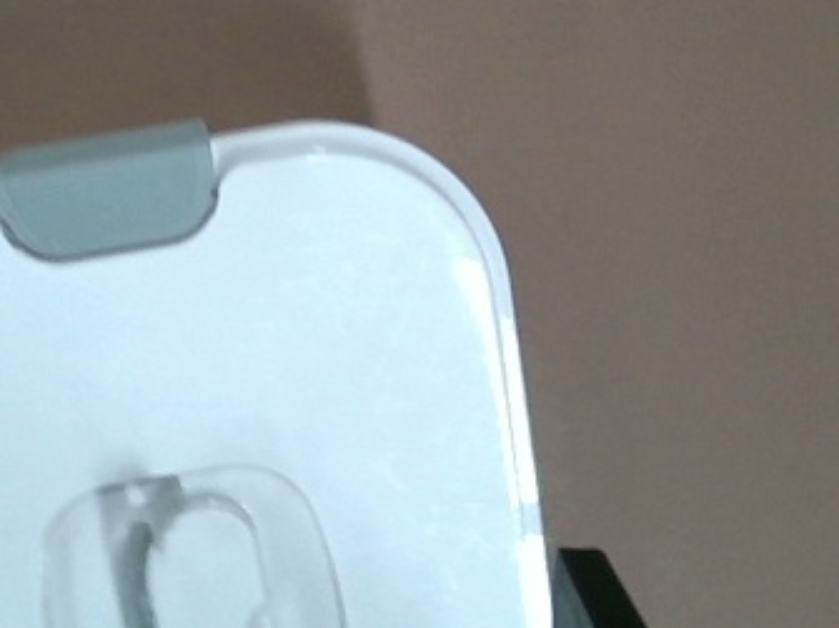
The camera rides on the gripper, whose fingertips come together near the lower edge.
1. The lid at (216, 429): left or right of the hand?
left
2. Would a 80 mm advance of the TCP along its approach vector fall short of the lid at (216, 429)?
yes
